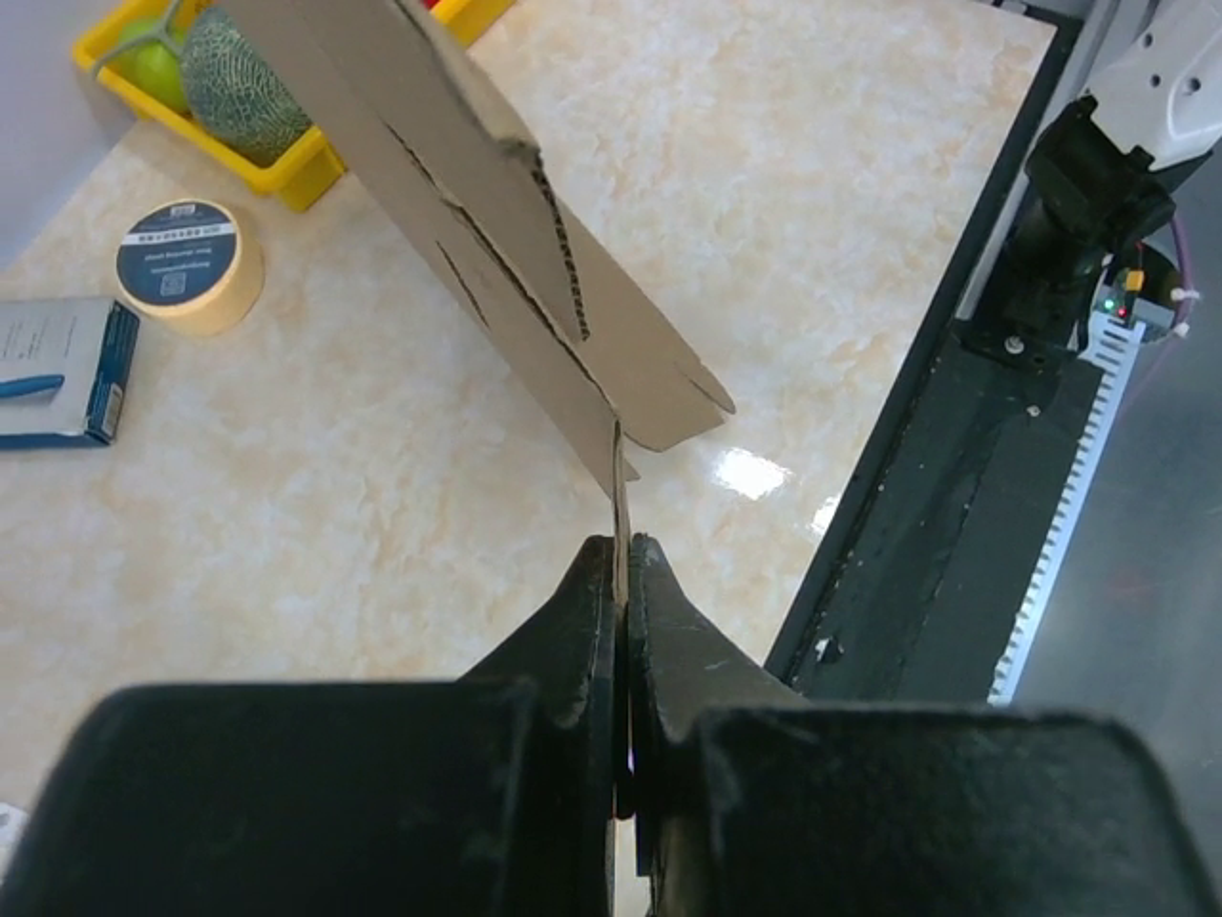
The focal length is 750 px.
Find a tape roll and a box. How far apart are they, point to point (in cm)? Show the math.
Tape roll: pixel (188, 262), depth: about 57.3 cm
Box: pixel (65, 348), depth: about 56.0 cm
Difference in the image plane: about 11.0 cm
Depth difference = 57.3 - 56.0 = 1.3 cm
Straight-line distance = sqrt(difference in the image plane^2 + depth difference^2) = sqrt(11.0^2 + 1.3^2) = 11.1 cm
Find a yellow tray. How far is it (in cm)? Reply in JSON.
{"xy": [308, 170], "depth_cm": 60.1}
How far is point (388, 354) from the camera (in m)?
0.583
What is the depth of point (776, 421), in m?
0.547
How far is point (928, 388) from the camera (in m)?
0.546
